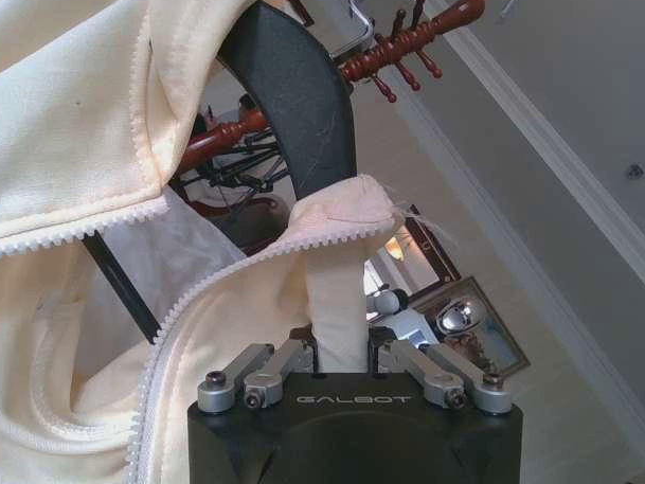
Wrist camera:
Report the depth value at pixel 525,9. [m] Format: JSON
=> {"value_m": 2.36}
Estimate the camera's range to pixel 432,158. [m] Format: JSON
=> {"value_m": 3.80}
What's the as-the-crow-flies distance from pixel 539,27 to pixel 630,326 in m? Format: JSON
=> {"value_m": 1.97}
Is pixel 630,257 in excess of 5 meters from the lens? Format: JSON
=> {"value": false}
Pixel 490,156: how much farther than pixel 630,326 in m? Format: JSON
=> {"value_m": 0.54}
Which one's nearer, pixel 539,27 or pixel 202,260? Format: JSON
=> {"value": "pixel 202,260"}
